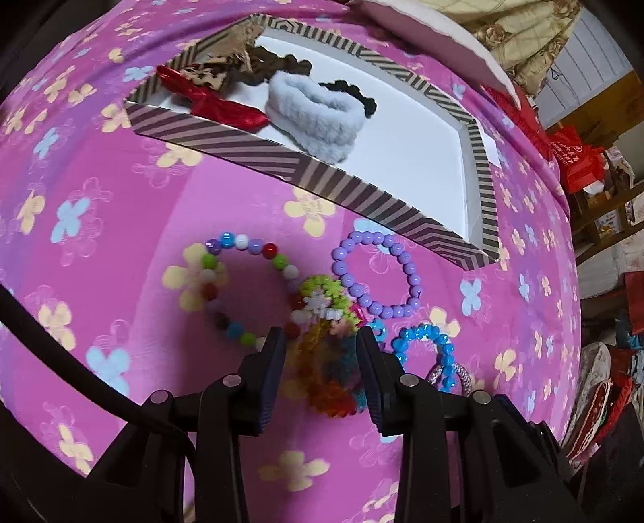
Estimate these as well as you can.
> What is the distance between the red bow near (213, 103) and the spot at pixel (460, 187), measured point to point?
10 inches
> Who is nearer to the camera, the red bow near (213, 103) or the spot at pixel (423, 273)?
The red bow near (213, 103)
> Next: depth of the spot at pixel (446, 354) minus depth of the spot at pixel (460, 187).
-3 inches
